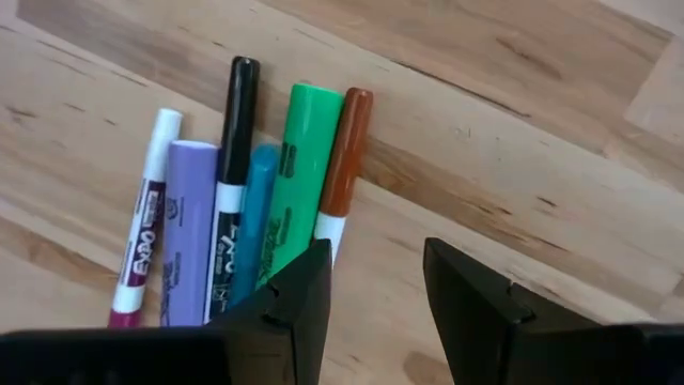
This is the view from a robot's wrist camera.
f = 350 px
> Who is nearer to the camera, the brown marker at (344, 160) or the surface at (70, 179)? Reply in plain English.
Of the brown marker at (344, 160) and the surface at (70, 179), the shallower in depth is the brown marker at (344, 160).
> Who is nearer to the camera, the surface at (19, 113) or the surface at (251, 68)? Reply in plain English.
Of the surface at (19, 113) and the surface at (251, 68), the shallower in depth is the surface at (251, 68).
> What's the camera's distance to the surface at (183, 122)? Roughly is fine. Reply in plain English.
From where the picture was taken, the surface at (183, 122) is about 14 cm away.
